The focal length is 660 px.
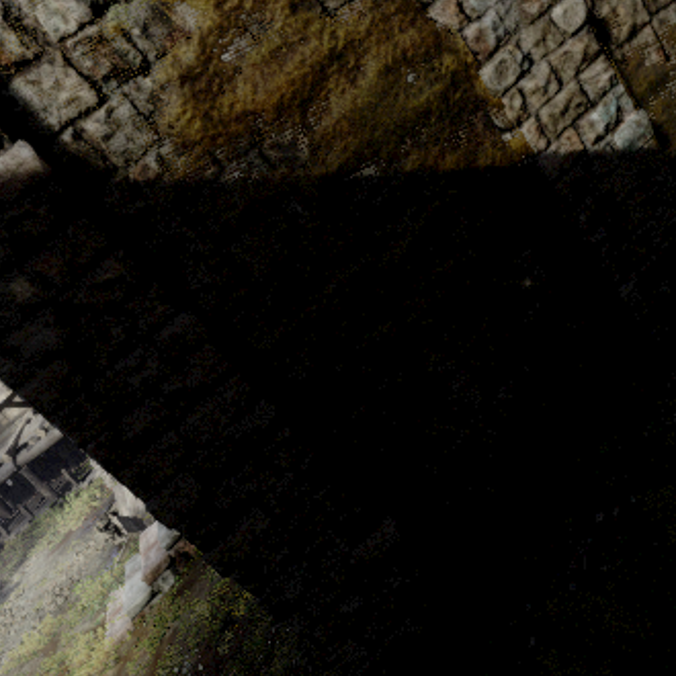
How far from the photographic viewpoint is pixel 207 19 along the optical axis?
5.63 m

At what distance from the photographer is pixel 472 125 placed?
6.33 m

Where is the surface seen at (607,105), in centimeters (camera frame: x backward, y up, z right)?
(-632, 235, 275)

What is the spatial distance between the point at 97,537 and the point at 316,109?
748 inches

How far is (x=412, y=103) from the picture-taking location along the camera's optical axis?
6.11 metres

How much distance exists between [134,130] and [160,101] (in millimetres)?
317

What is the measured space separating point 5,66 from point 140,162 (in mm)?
1094

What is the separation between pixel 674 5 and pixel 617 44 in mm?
920

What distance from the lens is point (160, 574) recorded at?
1460 cm

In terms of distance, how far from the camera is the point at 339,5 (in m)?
5.89

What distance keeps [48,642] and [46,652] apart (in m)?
0.38

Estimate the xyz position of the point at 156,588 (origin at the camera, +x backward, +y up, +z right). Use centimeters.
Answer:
(-1464, -535, -370)

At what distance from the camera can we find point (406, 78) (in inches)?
239

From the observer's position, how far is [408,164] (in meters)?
6.17

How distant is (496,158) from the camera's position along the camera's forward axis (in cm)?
638

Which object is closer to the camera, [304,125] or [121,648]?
[304,125]

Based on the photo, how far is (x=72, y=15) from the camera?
5449 millimetres

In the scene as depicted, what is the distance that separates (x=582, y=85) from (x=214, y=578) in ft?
35.8

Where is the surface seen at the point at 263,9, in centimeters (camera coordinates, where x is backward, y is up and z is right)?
(-572, 275, -57)

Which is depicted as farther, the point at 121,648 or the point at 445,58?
the point at 121,648
